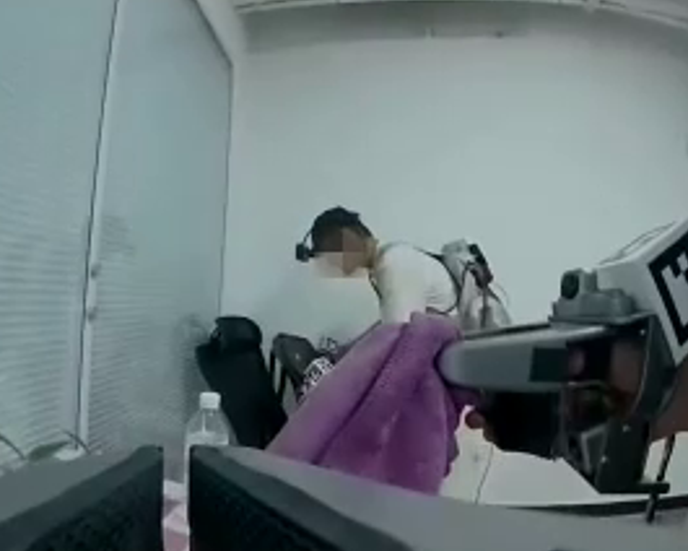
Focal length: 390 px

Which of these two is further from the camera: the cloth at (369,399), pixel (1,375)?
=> Pixel (1,375).
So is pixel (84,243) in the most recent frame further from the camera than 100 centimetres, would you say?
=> No.
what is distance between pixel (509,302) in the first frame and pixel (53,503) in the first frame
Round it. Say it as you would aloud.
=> Two hundred twenty-three centimetres.
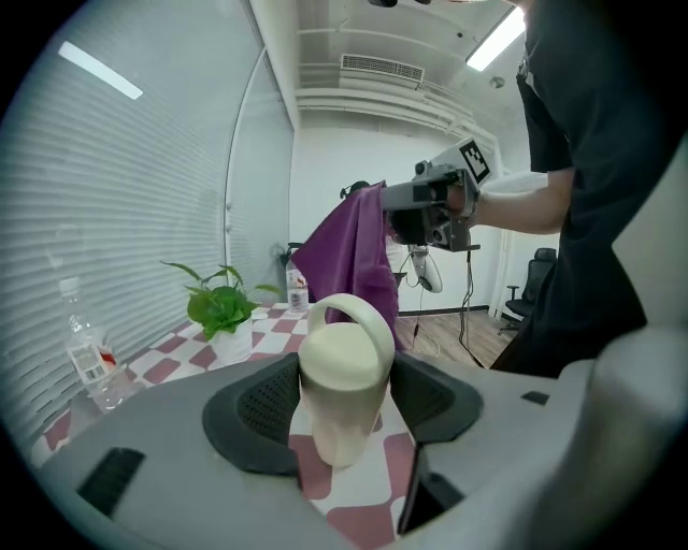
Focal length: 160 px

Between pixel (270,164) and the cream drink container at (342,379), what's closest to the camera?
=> The cream drink container at (342,379).
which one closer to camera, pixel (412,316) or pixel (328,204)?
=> Pixel (328,204).
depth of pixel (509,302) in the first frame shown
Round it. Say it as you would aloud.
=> Two hundred ten centimetres.
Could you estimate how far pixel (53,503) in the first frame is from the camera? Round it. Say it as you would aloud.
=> Six centimetres.
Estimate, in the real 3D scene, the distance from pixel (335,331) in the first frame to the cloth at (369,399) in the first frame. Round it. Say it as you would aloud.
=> One hundred seventy-five centimetres.
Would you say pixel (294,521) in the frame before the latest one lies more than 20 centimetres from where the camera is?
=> No.
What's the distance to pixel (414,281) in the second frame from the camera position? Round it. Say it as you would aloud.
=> Two hundred twenty-six centimetres.
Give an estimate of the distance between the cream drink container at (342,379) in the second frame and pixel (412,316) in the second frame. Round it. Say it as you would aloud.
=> Two hundred fifty-five centimetres.
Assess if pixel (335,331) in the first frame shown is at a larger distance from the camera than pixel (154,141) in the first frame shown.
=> Yes.
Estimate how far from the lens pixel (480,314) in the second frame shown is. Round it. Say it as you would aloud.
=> Two hundred thirty-three centimetres.
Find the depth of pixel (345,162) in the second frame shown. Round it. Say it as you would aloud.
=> One hundred eighty centimetres.
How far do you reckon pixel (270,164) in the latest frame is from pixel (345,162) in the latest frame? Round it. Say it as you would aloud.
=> One hundred eight centimetres.
